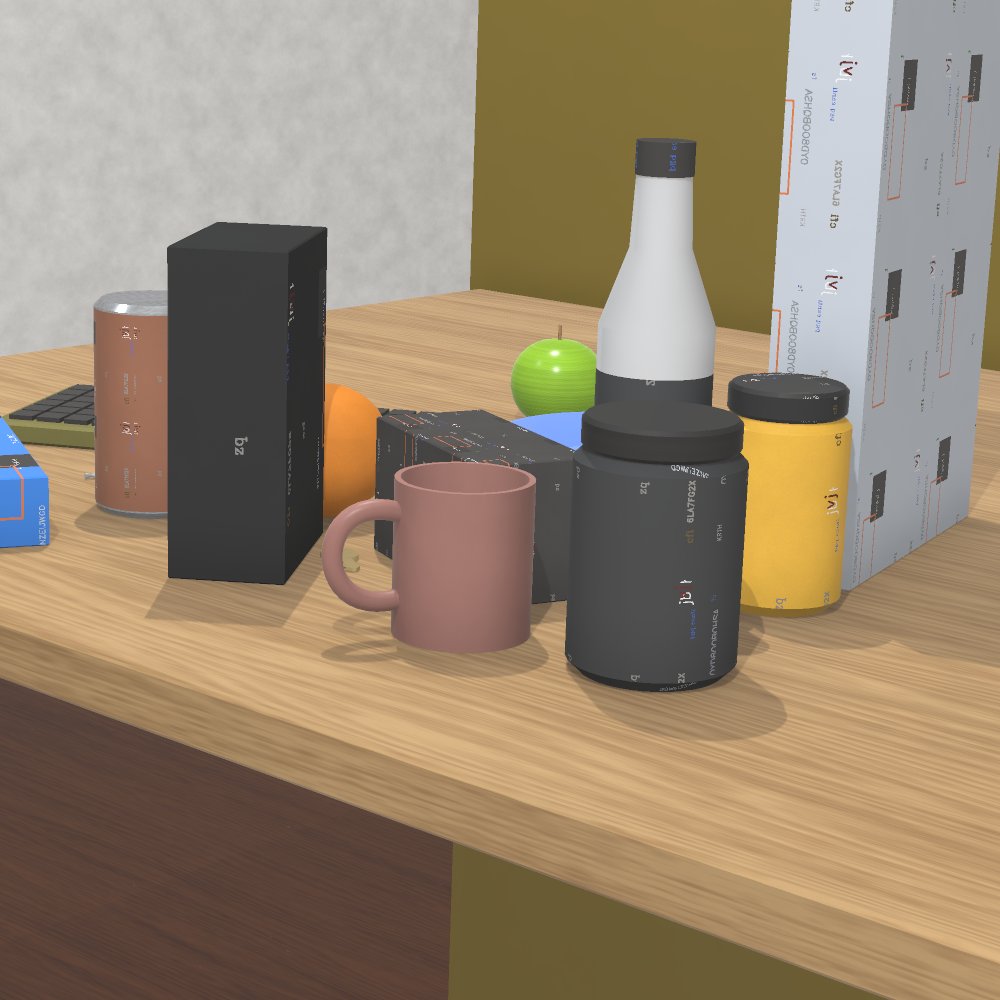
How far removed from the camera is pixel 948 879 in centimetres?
81.3

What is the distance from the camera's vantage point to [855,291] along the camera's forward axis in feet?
3.75

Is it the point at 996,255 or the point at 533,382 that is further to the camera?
the point at 996,255

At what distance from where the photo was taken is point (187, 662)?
1.03 metres

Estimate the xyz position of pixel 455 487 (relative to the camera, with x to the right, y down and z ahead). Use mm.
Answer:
(-22, -6, 1100)

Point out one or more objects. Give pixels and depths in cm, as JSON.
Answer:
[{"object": "mug", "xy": [449, 556], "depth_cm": 104.3}]

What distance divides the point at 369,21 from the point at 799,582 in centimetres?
416.5

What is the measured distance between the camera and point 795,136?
45.05 inches

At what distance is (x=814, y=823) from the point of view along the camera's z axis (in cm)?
86.1

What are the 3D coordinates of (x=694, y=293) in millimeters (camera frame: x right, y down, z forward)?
(97, -103, 1123)

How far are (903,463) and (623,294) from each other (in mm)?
205

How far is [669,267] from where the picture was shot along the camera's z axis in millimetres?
1118

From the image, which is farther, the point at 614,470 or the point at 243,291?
the point at 243,291

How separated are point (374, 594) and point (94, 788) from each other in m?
2.30

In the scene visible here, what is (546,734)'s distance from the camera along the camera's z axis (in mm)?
948

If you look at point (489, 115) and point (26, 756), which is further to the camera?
point (26, 756)

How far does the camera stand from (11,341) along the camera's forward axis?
4.75 metres

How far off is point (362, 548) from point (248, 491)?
0.11m
